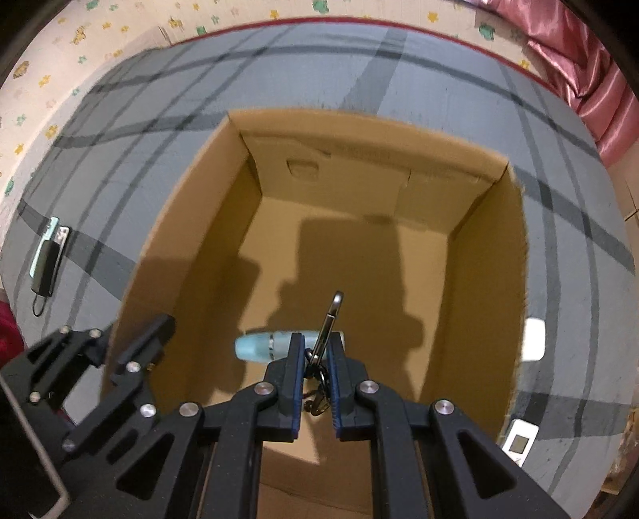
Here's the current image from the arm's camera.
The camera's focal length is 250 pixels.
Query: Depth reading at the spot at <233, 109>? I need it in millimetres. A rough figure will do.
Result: 334 millimeters
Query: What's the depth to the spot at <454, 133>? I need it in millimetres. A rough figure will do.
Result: 267 millimeters
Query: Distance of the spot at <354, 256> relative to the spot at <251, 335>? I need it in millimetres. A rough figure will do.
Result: 116 millimeters
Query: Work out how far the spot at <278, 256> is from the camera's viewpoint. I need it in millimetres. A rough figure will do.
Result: 233 millimeters
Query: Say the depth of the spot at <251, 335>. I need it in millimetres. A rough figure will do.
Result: 188 millimeters
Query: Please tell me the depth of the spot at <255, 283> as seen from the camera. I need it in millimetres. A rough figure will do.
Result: 227 millimeters
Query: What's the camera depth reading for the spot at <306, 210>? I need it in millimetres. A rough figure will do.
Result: 244 millimeters
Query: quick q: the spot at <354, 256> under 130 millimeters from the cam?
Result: nope
